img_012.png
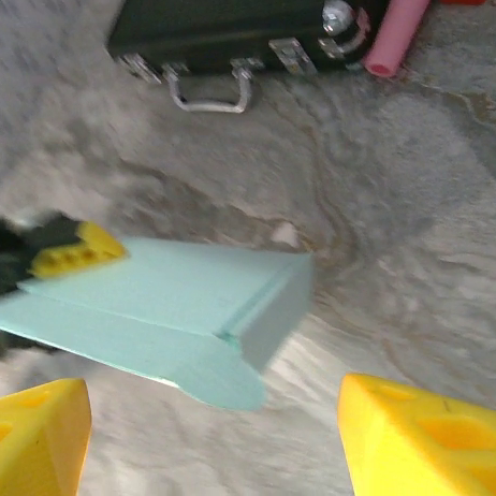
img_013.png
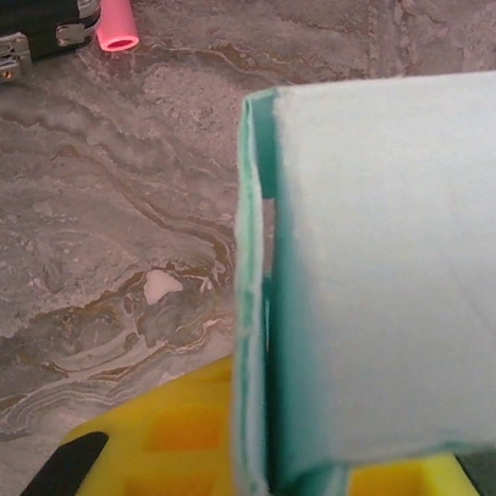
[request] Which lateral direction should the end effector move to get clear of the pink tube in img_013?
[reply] right
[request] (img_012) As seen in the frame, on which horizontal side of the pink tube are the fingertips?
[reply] left
